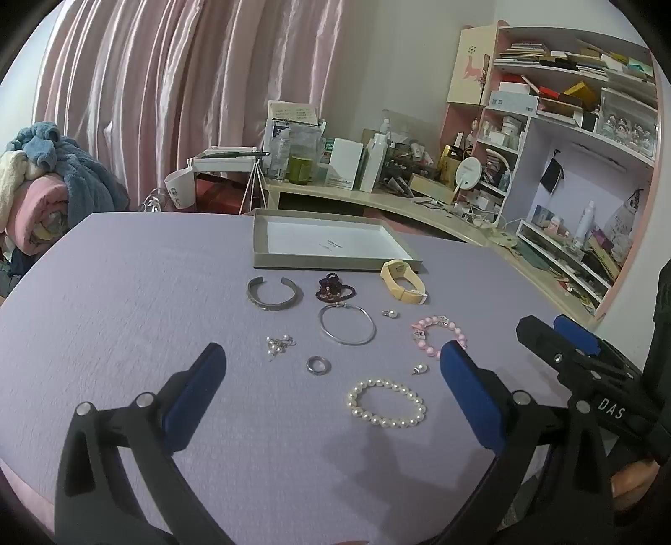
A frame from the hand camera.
Give the depth of the lilac tablecloth at <126, 294> relative to the camera.
Approximately 0.265 m.
Find a shallow grey box tray and give the pixel.
<327, 229>
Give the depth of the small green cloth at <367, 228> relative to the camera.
I can't see the small green cloth here.
How do the spot at <532, 211> and the grey cuff compare, which is closer to the camera?
The grey cuff, it seems.
Distance between the spot at <243, 315> and the spot at <236, 230> please
0.238 m or so.
